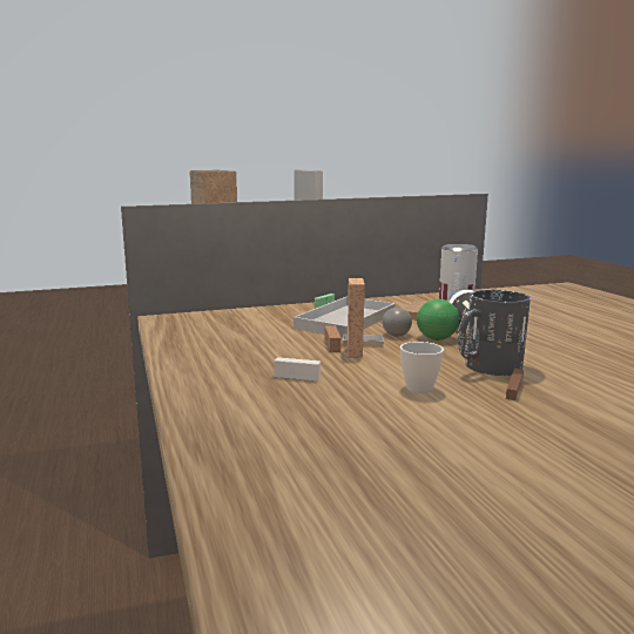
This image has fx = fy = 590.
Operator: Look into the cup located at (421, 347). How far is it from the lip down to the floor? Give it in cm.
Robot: 5 centimetres
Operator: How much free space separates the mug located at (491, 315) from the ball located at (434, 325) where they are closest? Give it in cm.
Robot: 7 centimetres
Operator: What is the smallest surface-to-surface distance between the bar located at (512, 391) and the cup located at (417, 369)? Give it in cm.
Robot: 8 centimetres
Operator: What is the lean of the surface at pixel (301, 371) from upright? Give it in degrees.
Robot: 0°
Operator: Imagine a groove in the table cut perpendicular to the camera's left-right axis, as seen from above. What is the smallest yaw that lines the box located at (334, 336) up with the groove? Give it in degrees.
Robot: 6°
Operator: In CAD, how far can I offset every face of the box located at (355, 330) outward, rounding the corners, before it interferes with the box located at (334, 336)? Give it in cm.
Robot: 1 centimetre
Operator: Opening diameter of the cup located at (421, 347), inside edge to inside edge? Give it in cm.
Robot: 5 centimetres
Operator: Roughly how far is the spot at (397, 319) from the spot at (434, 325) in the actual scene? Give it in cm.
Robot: 6 centimetres
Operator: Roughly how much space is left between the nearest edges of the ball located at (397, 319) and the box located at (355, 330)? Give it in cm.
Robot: 7 centimetres
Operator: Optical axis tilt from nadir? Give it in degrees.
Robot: 75°
